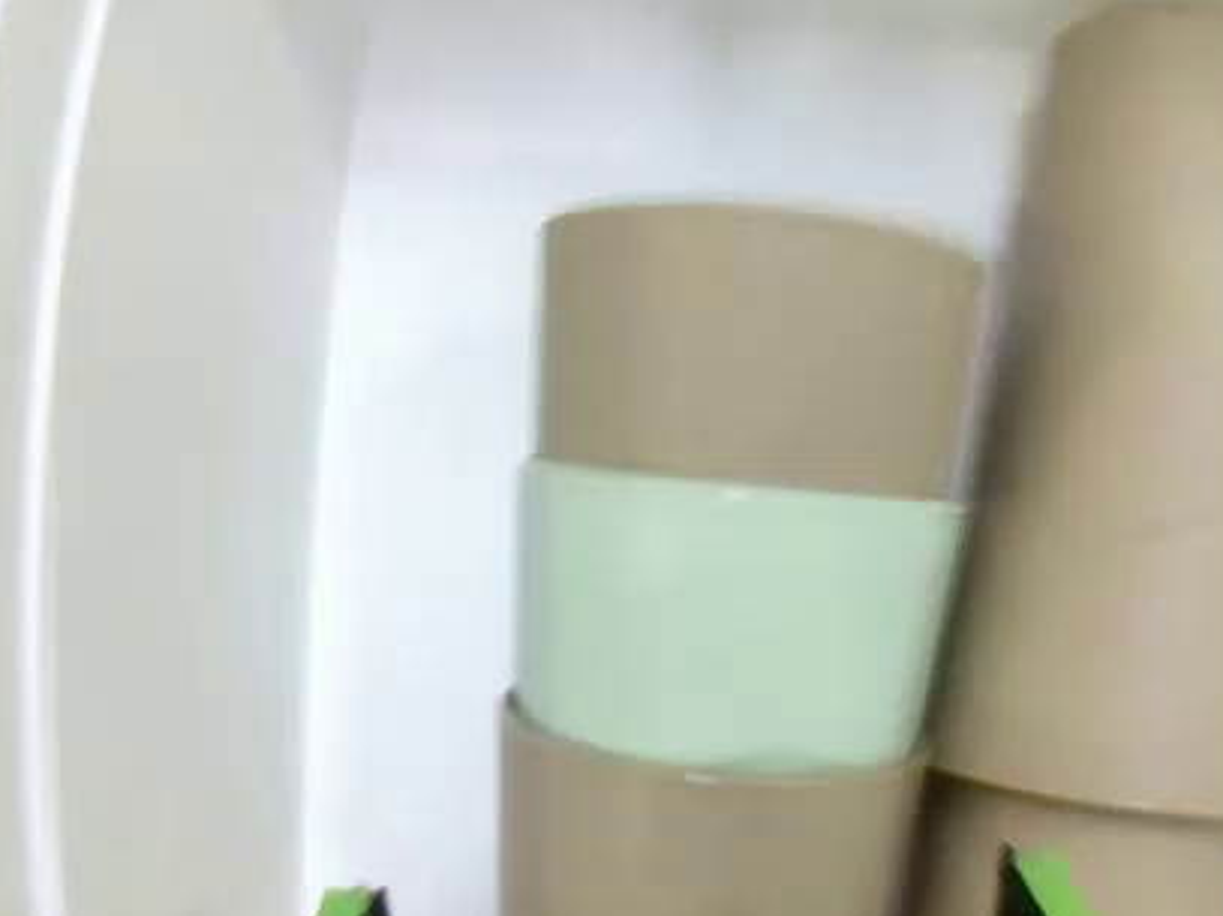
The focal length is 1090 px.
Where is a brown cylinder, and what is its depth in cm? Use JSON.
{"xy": [1200, 626], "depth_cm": 17.6}
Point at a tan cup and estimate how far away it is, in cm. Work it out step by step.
Pixel: (752, 346)
Edges: (744, 482), (771, 210)
Apparent size = √((771 - 744)² + (482 - 210)²) = 273 px
Real size ≈ 3.9 cm
Depth = focal length × real size / apparent size = 1090 × 3.9 / 273 = 15.6 cm
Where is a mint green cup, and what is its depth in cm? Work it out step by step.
Pixel: (704, 626)
Edges: (716, 767), (745, 486)
Apparent size = √((745 - 716)² + (767 - 486)²) = 282 px
Real size ≈ 4.3 cm
Depth = focal length × real size / apparent size = 1090 × 4.3 / 282 = 16.6 cm
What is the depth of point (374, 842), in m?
0.254
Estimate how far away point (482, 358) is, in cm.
25.1
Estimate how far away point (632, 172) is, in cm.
24.6
